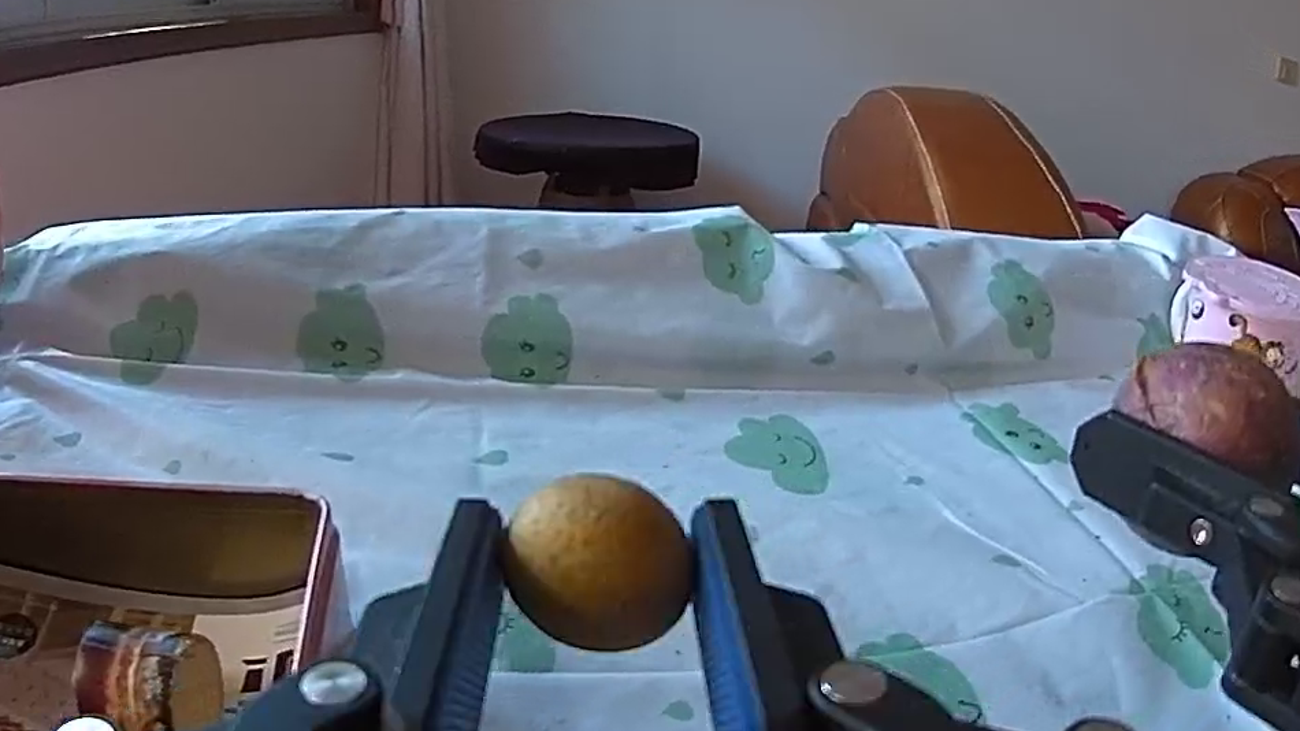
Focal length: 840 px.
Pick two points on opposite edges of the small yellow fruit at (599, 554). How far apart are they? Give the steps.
Actual size: about 2.5 cm
Edge pixels: (592, 649), (606, 475)
Size in pixels = sqrt((606 - 592)^2 + (649 - 475)^2) = 175 px
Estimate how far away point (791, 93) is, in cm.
243.0
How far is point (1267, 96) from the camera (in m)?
2.045
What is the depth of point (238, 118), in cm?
170.6
